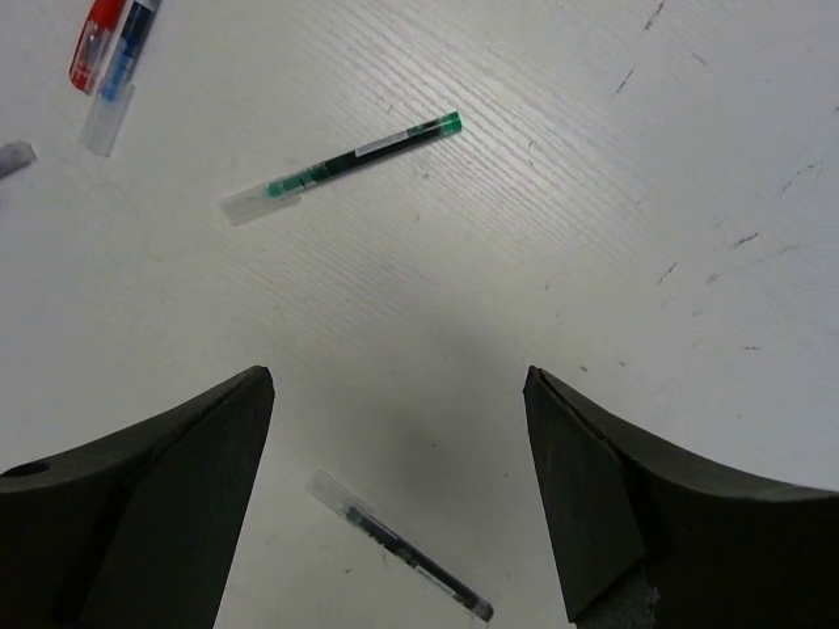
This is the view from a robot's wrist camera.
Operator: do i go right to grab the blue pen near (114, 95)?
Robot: no
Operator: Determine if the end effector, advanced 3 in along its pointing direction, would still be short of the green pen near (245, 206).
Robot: yes
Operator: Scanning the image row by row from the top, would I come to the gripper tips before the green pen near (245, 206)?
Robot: No.
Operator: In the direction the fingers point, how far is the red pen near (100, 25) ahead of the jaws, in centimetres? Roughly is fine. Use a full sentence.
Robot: The axial distance from the jaws to the red pen near (100, 25) is 22 cm.
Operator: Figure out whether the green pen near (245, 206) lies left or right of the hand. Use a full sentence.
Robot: Aligning the TCP with the green pen near (245, 206) requires a shift to the left.
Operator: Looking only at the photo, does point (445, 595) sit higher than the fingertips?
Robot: No.
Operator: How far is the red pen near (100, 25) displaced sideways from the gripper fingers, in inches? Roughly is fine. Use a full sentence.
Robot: With respect to the gripper tips, the lateral displacement of the red pen near (100, 25) is 7 in left.
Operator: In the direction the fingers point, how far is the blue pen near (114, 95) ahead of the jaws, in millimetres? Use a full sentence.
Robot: The blue pen near (114, 95) lies ahead of the gripper tips, along the gripper axis, by 196 mm.
